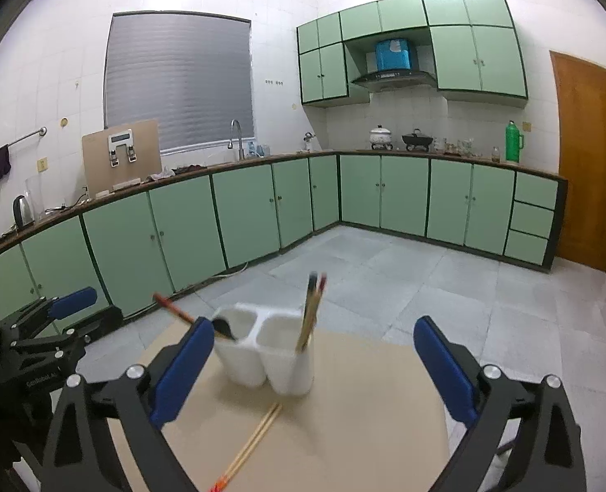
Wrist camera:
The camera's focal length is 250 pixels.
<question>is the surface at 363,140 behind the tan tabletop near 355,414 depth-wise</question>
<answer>Yep</answer>
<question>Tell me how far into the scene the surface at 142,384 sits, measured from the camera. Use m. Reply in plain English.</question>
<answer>Maybe 0.07 metres.</answer>
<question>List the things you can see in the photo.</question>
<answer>Green cabinets, a window with a blind, a faucet, a range hood, a pot, a green flask, a wooden door, a tan table, a white holder with utensils, chopsticks and robot grippers.</answer>
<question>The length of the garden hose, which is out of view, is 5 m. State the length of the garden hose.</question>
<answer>5 m</answer>
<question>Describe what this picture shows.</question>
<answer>Black and blue robot grippers are positioned around a tan table holding a white utensil holder, in a kitchen with green cabinets.</answer>
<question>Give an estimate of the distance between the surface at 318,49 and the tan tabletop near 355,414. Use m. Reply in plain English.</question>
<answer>About 3.02 metres.</answer>
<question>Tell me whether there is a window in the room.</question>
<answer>Yes, there is a window with a grey blind.</answer>
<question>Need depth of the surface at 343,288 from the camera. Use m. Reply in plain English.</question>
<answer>The camera is 1.54 metres from the surface at 343,288.</answer>
